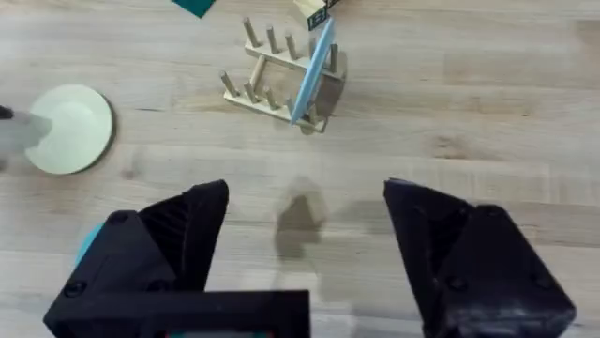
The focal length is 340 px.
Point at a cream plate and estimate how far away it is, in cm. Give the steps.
Position in the image: (71, 108)
Edges: (64, 173), (76, 85)
Size in pixels = √((76 - 64)² + (173 - 85)²) = 89 px
Actual size ≈ 11.5 cm
Distance from the camera = focal length × actual size / size in pixels = 340 × 11.5 / 89 = 43.9 cm
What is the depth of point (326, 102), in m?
0.419
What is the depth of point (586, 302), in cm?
36.1
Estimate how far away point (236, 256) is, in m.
0.392
